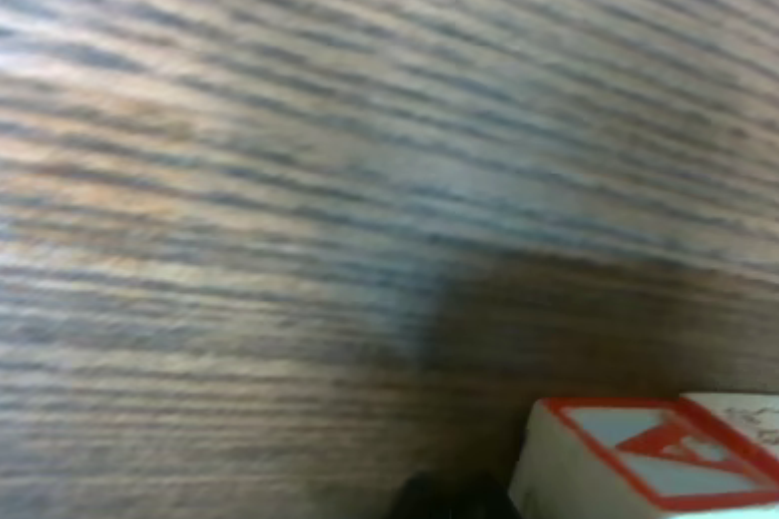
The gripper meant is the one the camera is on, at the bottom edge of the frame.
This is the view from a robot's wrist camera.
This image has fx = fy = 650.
Is the pale block at [666, 514] inside 0.022 metres of the manipulator's finger tips?
No.
